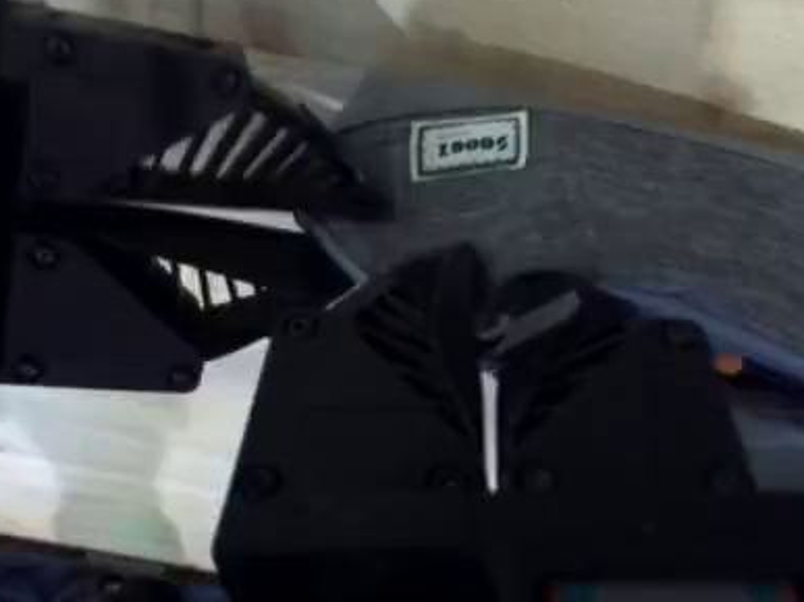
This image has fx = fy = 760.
Q: What size is the small white label at pixel (464, 144) along its longest edge (cm)? Tell me briefly.
A: About 3.5 centimetres, I think.
Q: Depth reading at the small white label at pixel (464, 144) (cm)? Tell me briefly.
A: Looks like 23.4 centimetres.
